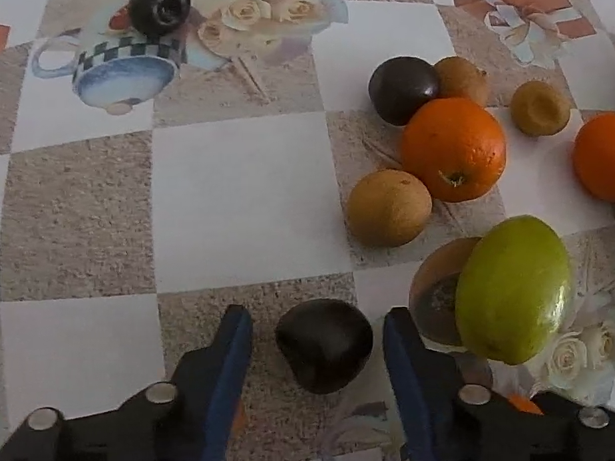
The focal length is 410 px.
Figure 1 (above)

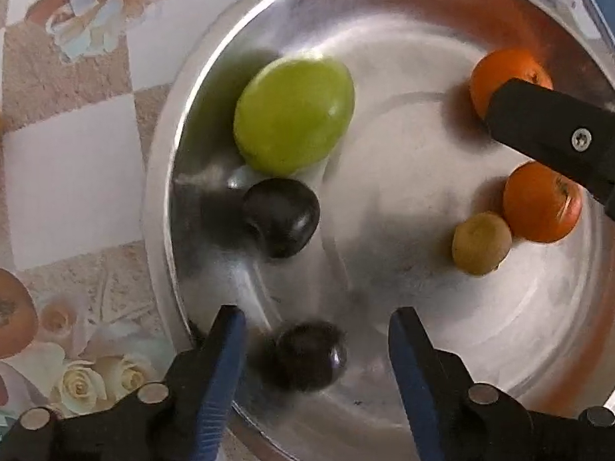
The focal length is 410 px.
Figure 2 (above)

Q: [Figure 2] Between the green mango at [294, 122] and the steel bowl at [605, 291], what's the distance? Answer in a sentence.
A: The actual distance between the green mango at [294, 122] and the steel bowl at [605, 291] is close to 177 mm.
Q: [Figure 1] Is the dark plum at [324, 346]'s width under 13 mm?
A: No.
